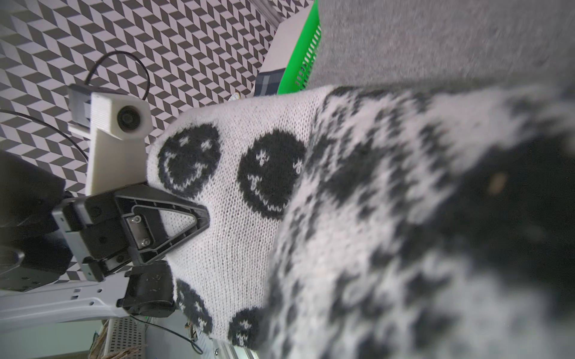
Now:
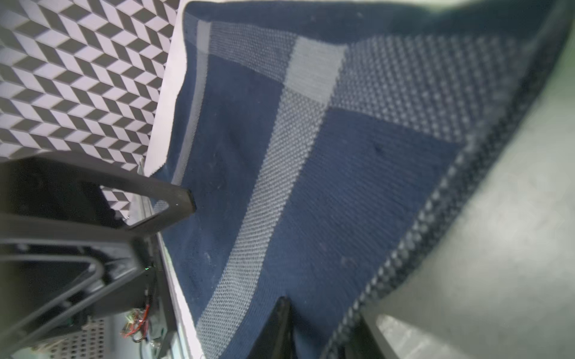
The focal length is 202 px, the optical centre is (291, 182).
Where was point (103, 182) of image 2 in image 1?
moved
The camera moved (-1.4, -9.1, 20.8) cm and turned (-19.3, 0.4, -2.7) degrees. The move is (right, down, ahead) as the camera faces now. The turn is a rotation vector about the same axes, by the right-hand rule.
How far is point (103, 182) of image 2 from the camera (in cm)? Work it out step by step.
Same point in image 1: it moved, so can't triangulate
Estimated depth: about 11.4 cm
